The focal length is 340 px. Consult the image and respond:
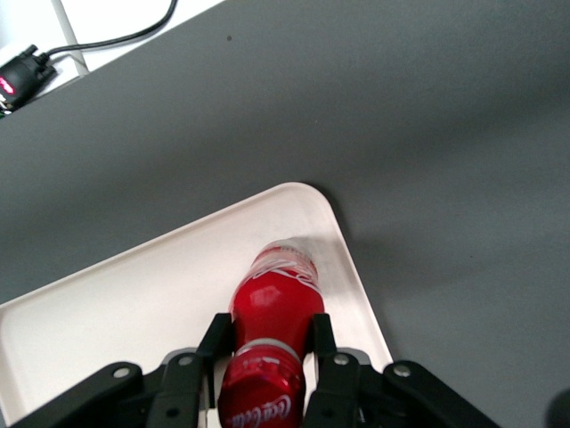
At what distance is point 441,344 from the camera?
0.914ft

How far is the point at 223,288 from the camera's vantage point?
0.989 ft

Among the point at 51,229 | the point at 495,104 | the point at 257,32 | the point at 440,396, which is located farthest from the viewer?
the point at 51,229

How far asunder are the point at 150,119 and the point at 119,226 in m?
0.10

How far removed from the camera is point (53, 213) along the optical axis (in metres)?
0.33

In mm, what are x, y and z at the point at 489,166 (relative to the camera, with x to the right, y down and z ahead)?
(160, -38, 272)

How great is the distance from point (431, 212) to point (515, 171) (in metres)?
0.07

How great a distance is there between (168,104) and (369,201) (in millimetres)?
199

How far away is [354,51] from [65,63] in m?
0.27

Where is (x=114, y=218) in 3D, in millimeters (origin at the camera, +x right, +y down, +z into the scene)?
(-163, 3, 319)

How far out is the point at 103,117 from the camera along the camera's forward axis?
320 millimetres

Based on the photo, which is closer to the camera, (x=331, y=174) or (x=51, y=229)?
(x=331, y=174)

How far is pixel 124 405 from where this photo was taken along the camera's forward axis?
0.10m

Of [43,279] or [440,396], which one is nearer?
[440,396]

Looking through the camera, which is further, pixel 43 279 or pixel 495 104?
pixel 43 279

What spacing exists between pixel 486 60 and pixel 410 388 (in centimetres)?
27.7

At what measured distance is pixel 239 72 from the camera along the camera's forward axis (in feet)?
0.99

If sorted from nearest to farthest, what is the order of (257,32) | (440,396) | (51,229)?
(440,396) → (257,32) → (51,229)

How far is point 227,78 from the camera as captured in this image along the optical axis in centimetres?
30.3

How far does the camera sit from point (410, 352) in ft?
0.93

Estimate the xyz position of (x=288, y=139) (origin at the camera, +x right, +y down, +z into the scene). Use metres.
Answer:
(-0.001, -0.064, 0.295)

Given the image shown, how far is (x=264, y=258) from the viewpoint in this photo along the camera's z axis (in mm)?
203

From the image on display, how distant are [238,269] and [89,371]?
0.574 ft
